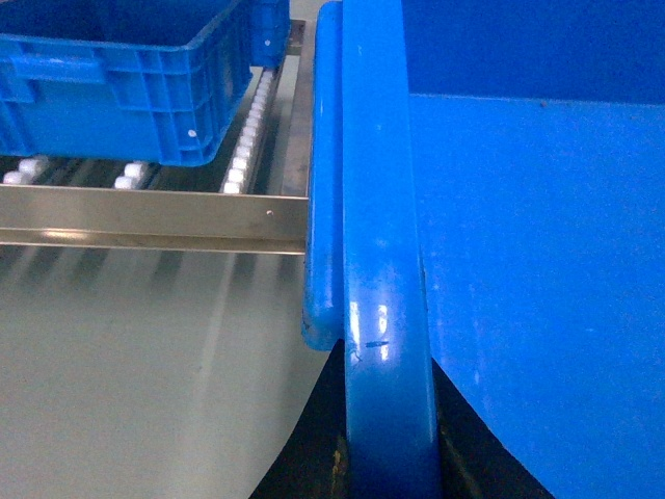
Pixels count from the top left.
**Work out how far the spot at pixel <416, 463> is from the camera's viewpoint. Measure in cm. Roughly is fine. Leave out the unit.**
7

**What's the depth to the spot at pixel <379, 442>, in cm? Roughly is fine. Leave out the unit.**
7

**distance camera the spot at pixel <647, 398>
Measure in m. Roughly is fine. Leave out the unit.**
0.23

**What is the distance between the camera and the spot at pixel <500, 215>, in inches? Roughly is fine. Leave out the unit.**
10

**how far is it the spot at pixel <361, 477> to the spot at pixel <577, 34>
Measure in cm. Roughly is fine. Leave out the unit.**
35

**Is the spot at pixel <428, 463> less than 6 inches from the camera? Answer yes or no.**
yes

